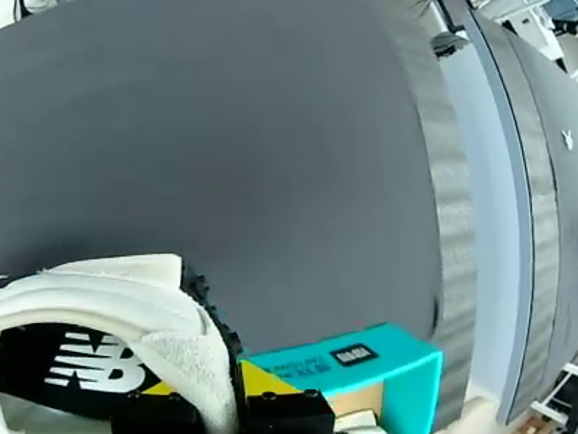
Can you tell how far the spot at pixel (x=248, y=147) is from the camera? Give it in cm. Estimated at 42.2cm.
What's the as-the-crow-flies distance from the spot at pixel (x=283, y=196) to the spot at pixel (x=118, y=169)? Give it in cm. Looks like 23.4cm.
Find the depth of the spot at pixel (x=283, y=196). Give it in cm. I'd say 43.3cm.
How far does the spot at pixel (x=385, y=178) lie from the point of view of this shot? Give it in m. Close to 0.486m.
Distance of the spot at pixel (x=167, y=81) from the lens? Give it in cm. Its depth is about 39.4cm.
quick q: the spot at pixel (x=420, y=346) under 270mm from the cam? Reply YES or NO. NO
